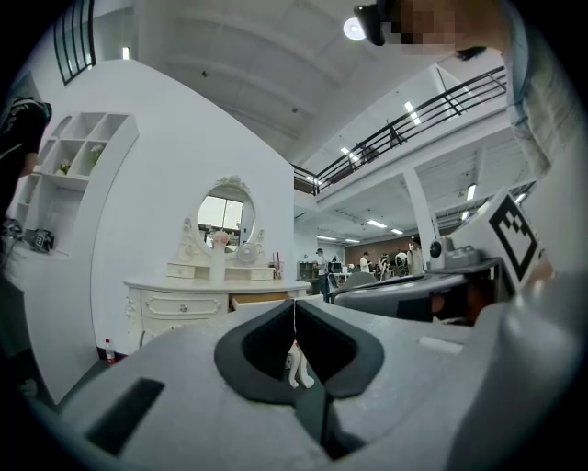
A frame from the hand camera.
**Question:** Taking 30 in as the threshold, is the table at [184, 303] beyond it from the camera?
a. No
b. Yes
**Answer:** a.

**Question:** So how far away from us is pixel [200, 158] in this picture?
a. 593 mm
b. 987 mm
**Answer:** b.

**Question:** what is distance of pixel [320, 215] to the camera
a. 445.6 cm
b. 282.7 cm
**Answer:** a.

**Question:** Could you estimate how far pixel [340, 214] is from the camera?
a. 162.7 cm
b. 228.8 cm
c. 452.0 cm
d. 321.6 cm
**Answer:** c.

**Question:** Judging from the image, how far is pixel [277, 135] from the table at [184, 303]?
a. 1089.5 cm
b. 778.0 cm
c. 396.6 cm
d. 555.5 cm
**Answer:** d.

